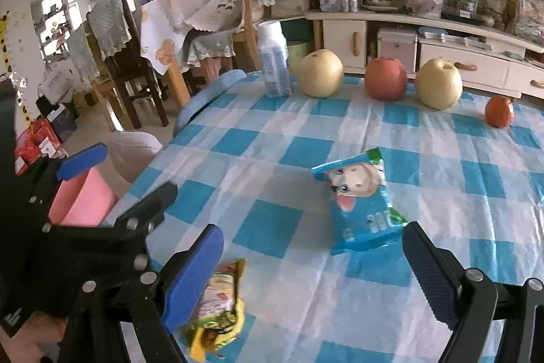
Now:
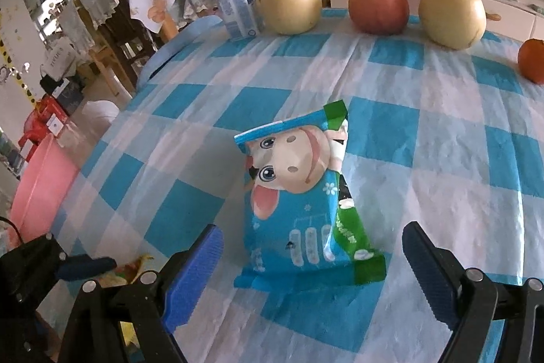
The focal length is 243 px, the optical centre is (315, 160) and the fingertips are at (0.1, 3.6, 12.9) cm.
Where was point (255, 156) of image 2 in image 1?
[334, 179]
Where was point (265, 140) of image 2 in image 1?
[337, 170]
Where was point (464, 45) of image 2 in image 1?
[446, 106]
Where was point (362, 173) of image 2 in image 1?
[391, 190]
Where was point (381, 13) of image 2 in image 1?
[389, 86]
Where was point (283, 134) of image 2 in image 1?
[348, 167]
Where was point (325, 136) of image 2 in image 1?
[373, 168]
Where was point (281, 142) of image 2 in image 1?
[348, 171]
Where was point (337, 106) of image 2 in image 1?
[375, 151]
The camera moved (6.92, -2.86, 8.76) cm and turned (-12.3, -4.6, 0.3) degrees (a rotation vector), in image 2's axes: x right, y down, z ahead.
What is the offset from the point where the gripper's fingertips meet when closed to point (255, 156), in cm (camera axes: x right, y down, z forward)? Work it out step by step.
In image 1: (334, 179)
Lens distortion: small
Corrected for the turn = (334, 179) rotated by (12.3, 4.6, -0.3) degrees = (354, 126)
Parallax in x = 354 - 255 = 99 px
Pixels from centre = 354 - 315 = 39 px
Depth = (focal length * move right - pixels from centre * move ahead) / parallax = (243 * 6.92 - 39 * 8.76) / 99 = (1681.56 - 341.64) / 99 = 1339.92 / 99 = 13.5 cm
Right of the camera = (x - centre x) * depth / focal length = (255 - 315) * 13.5 / 243 = -3.3 cm
Down from the camera = (y - centre y) * depth / focal length = (156 - 160) * 13.5 / 243 = -0.2 cm
Offset = (right, down, depth) - fingertips = (-3.3, -0.2, 13.5) - (0.1, 3.6, 12.9) = (-3.4, -3.8, 0.6) cm
If I closed now, would that point be between the fingertips? no
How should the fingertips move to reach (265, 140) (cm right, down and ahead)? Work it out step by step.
In image 1: (337, 170)
Lens distortion: small
Corrected for the turn = (337, 170) rotated by (12.3, 4.6, -0.3) degrees = (357, 117)
Parallax in x = 357 - 265 = 92 px
Pixels from centre = 357 - 315 = 42 px
Depth = (focal length * move right - pixels from centre * move ahead) / parallax = (243 * 6.92 - 42 * 8.76) / 92 = (1681.56 - 367.92) / 92 = 1313.64 / 92 = 14.3 cm
Right of the camera = (x - centre x) * depth / focal length = (265 - 315) * 14.3 / 243 = -2.9 cm
Down from the camera = (y - centre y) * depth / focal length = (140 - 160) * 14.3 / 243 = -1.2 cm
Offset = (right, down, depth) - fingertips = (-2.9, -1.2, 14.3) - (0.1, 3.6, 12.9) = (-3.0, -4.8, 1.4) cm
If I closed now, would that point be between the fingertips? no
